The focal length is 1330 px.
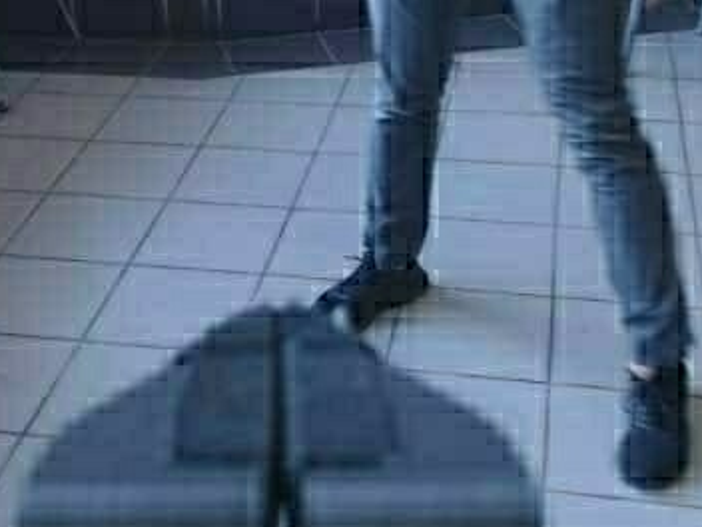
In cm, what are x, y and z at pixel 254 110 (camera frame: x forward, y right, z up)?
(297.9, -21.7, 34.3)

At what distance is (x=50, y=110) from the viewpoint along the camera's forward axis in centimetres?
299.9

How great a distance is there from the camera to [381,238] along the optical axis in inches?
87.16

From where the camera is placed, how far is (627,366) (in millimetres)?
2009

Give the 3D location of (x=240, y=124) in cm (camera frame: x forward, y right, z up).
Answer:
(291.9, -24.4, 30.6)

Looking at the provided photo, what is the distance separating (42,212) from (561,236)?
100.4 cm

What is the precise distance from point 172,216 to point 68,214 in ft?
0.674

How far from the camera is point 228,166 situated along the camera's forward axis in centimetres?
274.4

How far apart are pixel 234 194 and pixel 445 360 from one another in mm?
688

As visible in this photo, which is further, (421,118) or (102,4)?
(102,4)

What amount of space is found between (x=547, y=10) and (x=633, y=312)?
18.19 inches

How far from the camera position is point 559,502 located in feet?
6.119

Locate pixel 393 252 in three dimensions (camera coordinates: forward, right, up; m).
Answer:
(2.225, 0.071, 0.018)

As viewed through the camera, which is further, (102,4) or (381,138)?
(102,4)

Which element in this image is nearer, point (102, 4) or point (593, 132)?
point (593, 132)

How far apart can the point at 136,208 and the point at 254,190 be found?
23.8 centimetres

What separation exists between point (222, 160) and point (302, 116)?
0.260 metres

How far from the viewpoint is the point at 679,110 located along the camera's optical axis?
2940mm

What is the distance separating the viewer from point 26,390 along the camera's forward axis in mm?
2103

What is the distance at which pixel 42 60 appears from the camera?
3.232 m

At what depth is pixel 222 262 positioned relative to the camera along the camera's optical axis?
2.420 m
